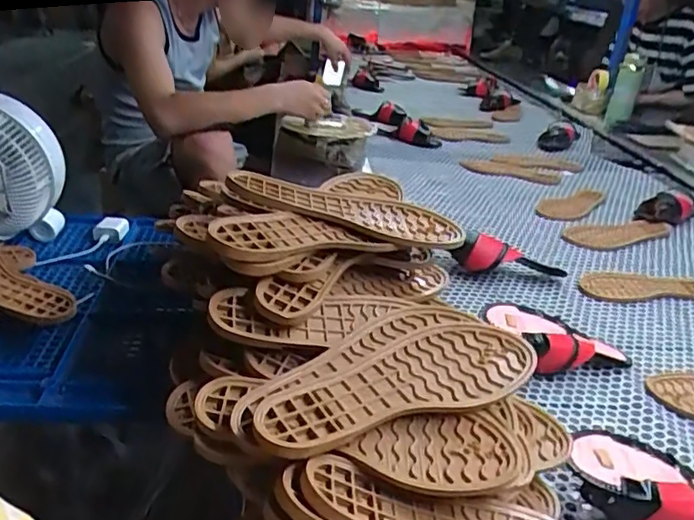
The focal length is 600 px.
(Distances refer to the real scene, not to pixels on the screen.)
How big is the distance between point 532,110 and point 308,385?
1627 millimetres

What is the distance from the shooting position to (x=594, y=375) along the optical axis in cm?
79.4

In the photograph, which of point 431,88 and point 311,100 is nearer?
point 311,100

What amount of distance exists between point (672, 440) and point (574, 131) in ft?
4.117

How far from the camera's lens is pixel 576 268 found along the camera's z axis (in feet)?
3.466

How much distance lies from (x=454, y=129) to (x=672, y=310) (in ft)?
2.892

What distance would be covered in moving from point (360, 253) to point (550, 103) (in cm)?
166.5

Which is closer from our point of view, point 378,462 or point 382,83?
point 378,462

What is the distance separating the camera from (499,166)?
5.073 ft

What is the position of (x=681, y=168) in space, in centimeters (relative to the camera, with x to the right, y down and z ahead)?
(80.0, -21.9, 147.2)

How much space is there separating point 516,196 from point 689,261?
0.344 meters

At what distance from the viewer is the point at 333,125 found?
1.261 m

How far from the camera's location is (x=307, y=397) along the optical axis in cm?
47.4

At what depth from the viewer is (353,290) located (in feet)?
1.995

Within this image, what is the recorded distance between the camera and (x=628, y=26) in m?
1.893

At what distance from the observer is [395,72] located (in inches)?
83.76

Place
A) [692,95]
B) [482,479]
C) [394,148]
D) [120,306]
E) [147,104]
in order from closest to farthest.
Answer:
[482,479] < [120,306] < [147,104] < [394,148] < [692,95]

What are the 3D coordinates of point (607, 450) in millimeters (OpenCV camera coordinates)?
(243, 178, 571)

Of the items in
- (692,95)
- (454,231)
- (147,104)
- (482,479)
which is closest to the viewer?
(482,479)

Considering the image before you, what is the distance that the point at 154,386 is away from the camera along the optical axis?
569 mm

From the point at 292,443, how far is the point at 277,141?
1.049 meters

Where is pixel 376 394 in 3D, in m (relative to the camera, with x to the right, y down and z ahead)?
(0.023, 0.109, 0.485)

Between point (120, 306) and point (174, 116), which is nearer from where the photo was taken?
point (120, 306)
